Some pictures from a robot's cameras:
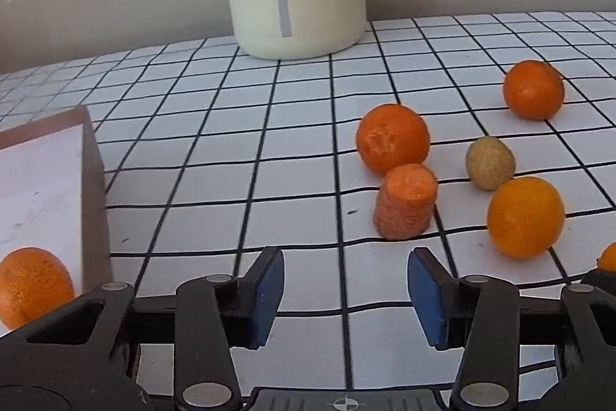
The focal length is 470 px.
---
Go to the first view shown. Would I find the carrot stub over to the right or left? Right.
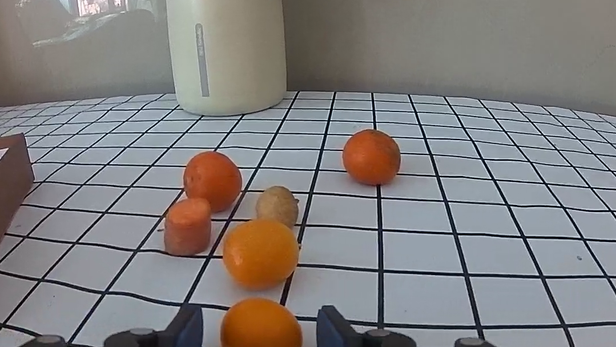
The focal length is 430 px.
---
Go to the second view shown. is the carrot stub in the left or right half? Left.
